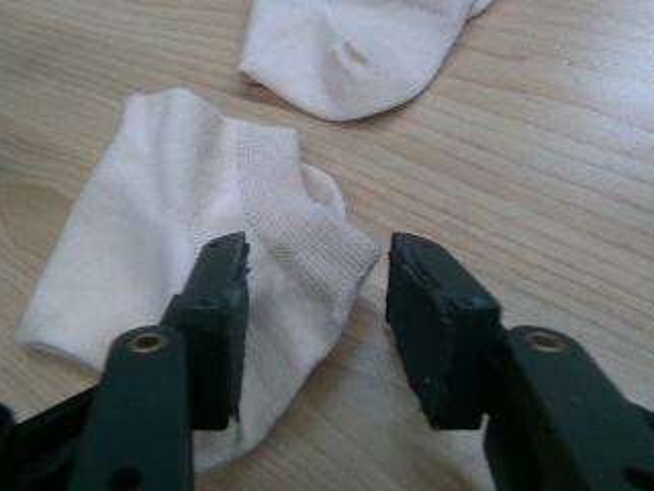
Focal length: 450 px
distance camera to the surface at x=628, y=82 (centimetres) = 14.8
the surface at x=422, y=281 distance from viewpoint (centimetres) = 8.0
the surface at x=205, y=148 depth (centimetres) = 10.9
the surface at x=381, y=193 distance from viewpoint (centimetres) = 13.5
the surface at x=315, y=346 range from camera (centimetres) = 9.0
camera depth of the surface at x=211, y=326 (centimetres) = 6.8
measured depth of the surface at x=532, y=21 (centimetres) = 16.6
